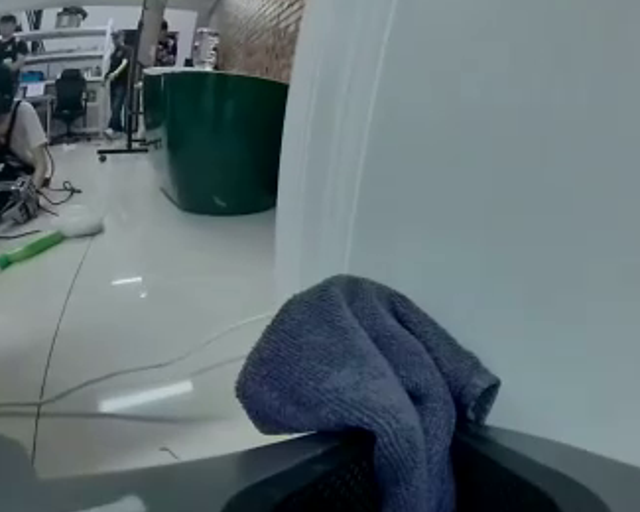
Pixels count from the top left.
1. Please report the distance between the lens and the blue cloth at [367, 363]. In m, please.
approx. 0.087 m
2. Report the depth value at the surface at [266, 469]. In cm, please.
approx. 6.8 cm
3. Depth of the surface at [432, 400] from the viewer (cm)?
approx. 8.0 cm
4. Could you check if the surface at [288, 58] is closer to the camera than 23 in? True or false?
false
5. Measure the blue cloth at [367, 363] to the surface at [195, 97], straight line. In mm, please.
approx. 1147 mm
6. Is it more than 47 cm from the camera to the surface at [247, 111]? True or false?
true
